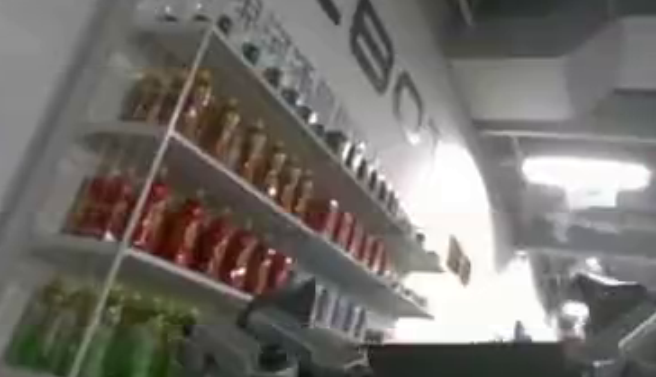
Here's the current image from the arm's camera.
Kindly provide the distance between the spot at (505, 101) and the spot at (51, 73). I need it in m. About 3.25 m.
I need to know if the spot at (51, 73) is closer than 4 m to the camera. (Y/N) Y
Please compute the straight-line distance between the spot at (18, 145) and the spot at (348, 35). I need it in m. approx 1.68 m
Estimate depth: the spot at (357, 15). I need it in m. The depth is 2.91 m.
is the camera less than 1 m away from the spot at (316, 56)
(Y/N) N
What is the distance between the camera and the spot at (505, 101) in m? I'd estimate 4.13 m.
